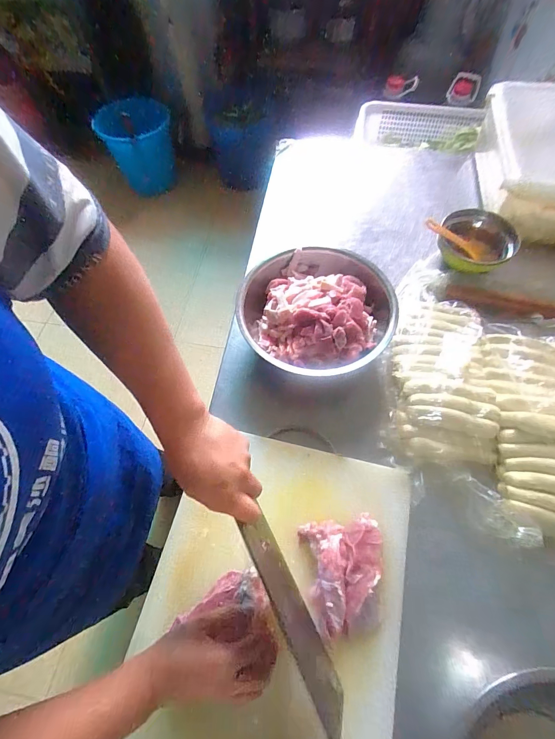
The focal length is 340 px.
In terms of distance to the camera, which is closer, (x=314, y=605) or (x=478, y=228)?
(x=314, y=605)

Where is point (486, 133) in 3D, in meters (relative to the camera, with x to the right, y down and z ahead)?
(0.513, -0.582, 0.843)

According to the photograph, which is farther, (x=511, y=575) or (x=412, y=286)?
(x=412, y=286)

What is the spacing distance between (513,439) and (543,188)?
1.494 ft

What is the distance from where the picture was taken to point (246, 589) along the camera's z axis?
42.3 centimetres

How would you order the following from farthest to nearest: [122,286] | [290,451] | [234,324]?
[234,324]
[290,451]
[122,286]

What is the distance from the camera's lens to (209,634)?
35.8 centimetres

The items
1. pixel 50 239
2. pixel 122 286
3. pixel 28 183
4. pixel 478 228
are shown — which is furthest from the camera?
pixel 478 228

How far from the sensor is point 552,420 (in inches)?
19.23

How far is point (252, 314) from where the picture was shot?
2.058ft

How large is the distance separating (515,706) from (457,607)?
10.0cm

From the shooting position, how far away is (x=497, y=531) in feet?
1.514

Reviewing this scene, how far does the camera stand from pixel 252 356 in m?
0.612

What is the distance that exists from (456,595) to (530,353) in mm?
393

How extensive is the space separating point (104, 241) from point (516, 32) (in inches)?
90.92

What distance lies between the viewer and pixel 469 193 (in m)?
0.755

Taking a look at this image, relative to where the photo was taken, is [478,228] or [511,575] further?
[478,228]

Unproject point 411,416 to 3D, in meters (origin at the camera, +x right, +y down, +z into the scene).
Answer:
(0.204, 0.071, 0.522)

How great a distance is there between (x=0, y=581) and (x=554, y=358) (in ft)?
2.427

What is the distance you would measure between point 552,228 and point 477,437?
0.488 m

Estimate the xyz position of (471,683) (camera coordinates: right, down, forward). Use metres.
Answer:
(0.227, 0.368, 0.401)

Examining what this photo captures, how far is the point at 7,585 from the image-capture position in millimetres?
214

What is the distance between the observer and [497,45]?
176.9cm
